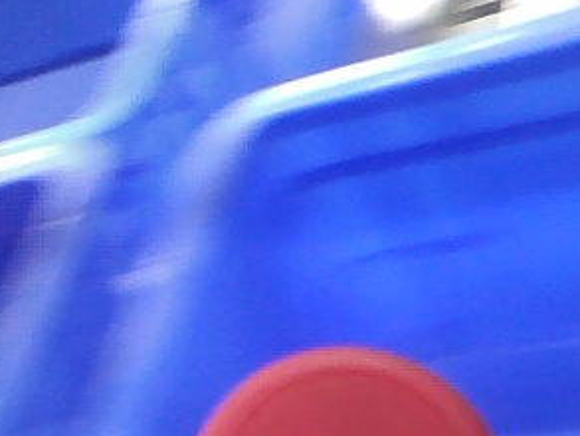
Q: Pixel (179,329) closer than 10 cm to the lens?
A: No
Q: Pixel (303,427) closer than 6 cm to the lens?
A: No
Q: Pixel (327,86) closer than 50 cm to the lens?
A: Yes
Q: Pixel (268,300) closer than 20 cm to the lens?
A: No
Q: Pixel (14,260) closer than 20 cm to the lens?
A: No
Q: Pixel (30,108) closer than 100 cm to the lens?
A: Yes
